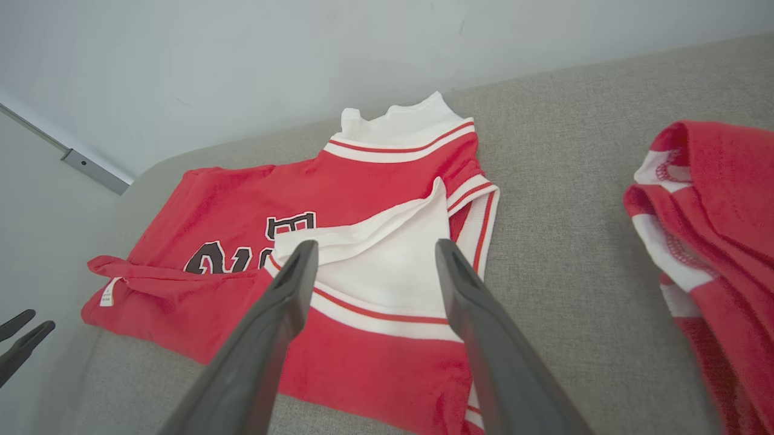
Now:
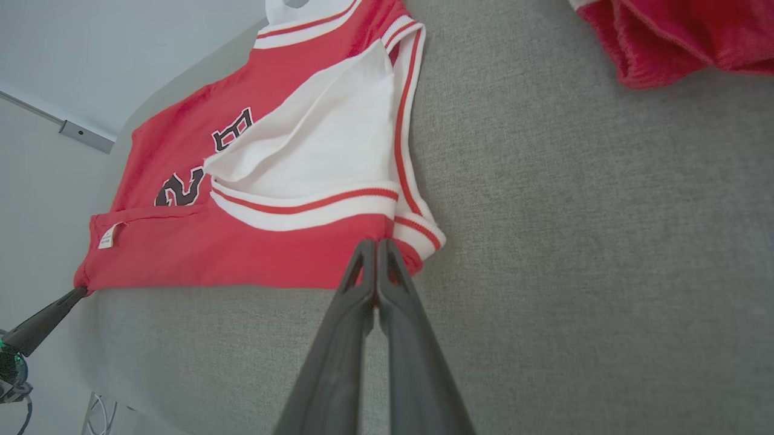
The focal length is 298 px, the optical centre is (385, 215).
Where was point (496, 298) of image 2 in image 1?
out of view
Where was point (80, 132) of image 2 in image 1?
[83, 162]
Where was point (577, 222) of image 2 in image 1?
out of view
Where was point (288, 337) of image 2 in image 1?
out of view
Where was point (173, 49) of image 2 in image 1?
[202, 112]
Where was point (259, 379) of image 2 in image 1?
out of view
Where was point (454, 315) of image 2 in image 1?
out of view
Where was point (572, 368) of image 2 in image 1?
out of view
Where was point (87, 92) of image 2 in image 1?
[101, 126]
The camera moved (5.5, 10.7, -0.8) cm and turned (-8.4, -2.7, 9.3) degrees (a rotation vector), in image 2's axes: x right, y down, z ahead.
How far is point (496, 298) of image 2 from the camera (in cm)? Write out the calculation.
Match in image 1: out of view, so can't triangulate
Depth: about 13.1 cm
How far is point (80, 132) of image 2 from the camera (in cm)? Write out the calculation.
Match in image 1: (83, 162)
Lens distortion: too large to triangulate
Depth: about 79.0 cm
